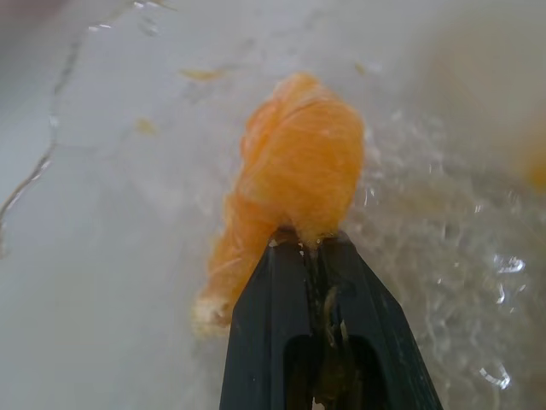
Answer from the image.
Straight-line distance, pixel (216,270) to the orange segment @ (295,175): 1.5 inches.
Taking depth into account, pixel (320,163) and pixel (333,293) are 1.3 inches apart.
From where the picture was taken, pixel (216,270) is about 3.9 inches away.
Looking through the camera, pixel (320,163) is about 3.4 inches away.
